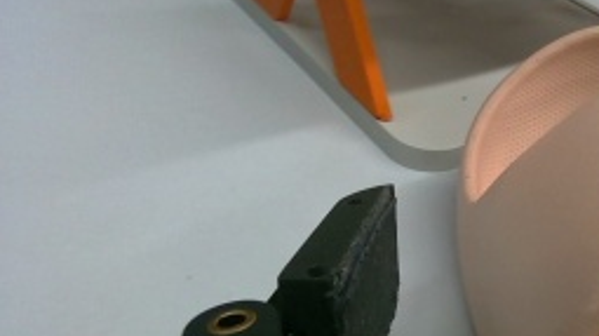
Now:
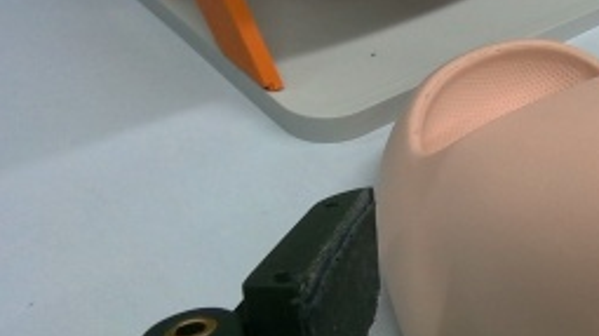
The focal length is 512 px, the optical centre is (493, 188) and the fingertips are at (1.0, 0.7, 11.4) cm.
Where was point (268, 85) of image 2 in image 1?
[381, 115]
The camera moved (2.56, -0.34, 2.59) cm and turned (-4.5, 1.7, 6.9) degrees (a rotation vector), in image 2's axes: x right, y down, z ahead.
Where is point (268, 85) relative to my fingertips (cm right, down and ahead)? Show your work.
Match in image 1: (381, 115)
Lens distortion: small
Corrected for the turn = (381, 115) rotated by (4.5, -1.7, -6.9) degrees = (353, 88)
Disparity in x = 353 - 268 = 85 px
Pixels from centre = 353 - 493 = -140 px
Depth = (focal length * move right - pixels from centre * move ahead) / disparity = (512 * 2.56 - (-140) * 2.59) / 85 = (1310.72 - (-362.6)) / 85 = 1673.32 / 85 = 19.7 cm
Right of the camera = (x - centre x) * depth / focal length = (268 - 493) * 19.7 / 512 = -8.7 cm
Down from the camera = (y - centre y) * depth / focal length = (85 - 188) * 19.7 / 512 = -4.0 cm
From the fingertips = (right, down, depth) - fingertips = (-8.7, -4.0, 19.7) - (1.0, 0.7, 11.4) = (-9.7, -4.7, 8.3) cm
Between the fingers? no
